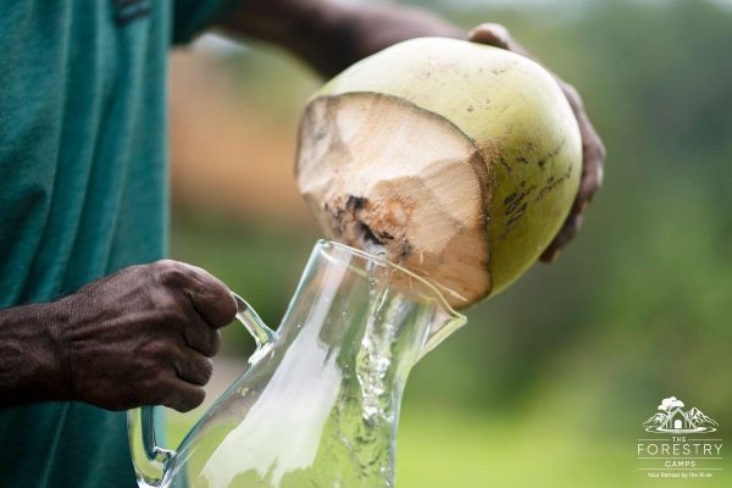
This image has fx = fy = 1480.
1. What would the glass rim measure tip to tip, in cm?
11.0 cm, roughly.
